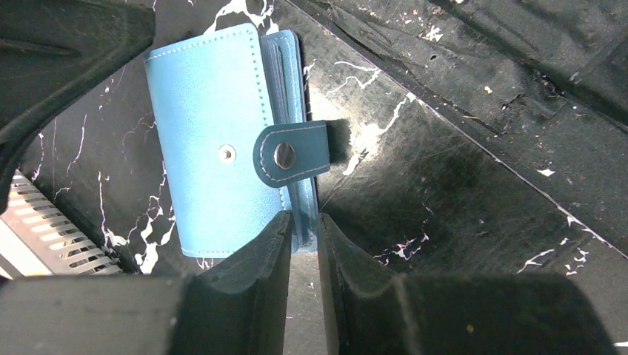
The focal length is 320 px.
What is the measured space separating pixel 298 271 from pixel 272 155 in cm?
7.8

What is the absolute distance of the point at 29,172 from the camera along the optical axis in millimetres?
248

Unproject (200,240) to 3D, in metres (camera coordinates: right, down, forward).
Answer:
(-0.056, 0.031, 0.164)

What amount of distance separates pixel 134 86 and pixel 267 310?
0.171 m

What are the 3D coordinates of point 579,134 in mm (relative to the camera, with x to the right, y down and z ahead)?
(106, -18, 123)

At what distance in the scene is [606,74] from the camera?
10.8 centimetres

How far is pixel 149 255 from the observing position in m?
0.210

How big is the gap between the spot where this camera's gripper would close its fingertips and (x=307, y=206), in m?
0.006

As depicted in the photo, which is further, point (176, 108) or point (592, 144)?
point (176, 108)

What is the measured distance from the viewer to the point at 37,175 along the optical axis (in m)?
0.245

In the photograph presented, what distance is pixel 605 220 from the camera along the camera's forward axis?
126 millimetres

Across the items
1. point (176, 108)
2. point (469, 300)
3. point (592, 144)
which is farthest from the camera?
point (176, 108)

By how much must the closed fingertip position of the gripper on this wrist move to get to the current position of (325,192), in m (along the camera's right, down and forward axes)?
(0.011, -0.012, 0.003)

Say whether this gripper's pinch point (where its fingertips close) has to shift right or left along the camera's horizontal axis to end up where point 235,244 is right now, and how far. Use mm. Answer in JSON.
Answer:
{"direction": "left", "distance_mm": 34}

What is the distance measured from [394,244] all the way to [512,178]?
5.4 centimetres

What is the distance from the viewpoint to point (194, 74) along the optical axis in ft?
0.468

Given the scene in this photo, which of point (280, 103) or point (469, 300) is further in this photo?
point (280, 103)

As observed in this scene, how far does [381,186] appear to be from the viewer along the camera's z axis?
141 millimetres

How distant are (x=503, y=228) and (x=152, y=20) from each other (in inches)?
6.86

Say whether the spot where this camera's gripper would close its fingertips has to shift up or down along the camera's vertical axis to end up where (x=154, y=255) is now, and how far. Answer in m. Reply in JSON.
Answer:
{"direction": "down", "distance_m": 0.031}

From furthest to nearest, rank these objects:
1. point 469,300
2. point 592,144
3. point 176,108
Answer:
point 176,108 → point 592,144 → point 469,300

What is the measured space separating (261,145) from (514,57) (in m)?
0.102

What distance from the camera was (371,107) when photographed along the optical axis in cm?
13.7

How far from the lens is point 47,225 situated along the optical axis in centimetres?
21.8

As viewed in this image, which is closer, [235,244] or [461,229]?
[461,229]

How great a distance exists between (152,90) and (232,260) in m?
0.109

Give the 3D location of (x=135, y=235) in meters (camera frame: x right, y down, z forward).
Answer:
(-0.115, 0.037, 0.212)
